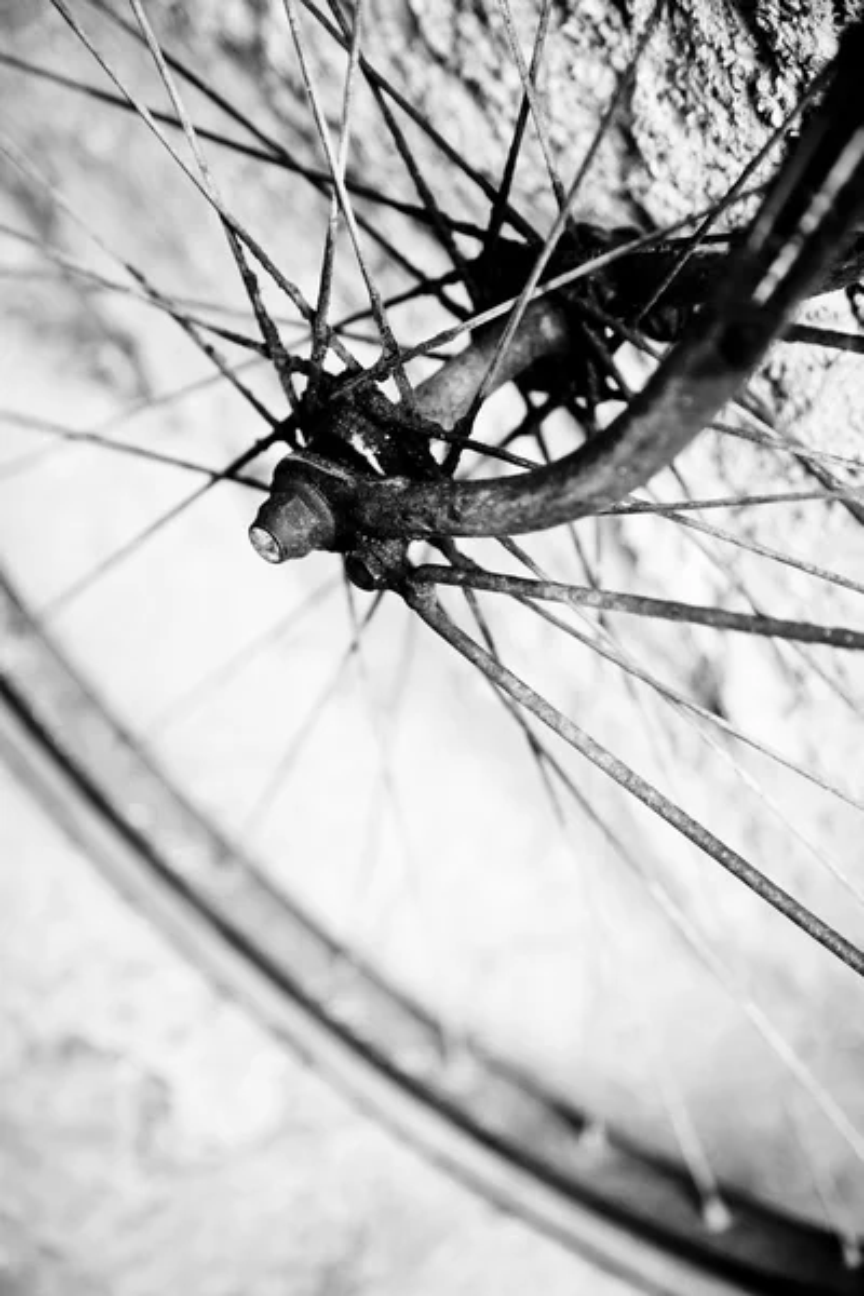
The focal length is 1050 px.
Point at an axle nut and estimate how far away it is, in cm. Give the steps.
Position in the image: (292, 523)
Opposite edges: (253, 545), (329, 506)
Size in pixels = √((329 - 253)² + (545 - 506)²) = 85 px
Physical size ≈ 1.6 cm
Distance from the camera = focal length × physical size / size in pixels = 1050 × 1.6 / 85 = 19.8 cm
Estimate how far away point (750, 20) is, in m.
0.234
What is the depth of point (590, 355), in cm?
24.8
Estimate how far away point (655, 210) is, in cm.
27.7
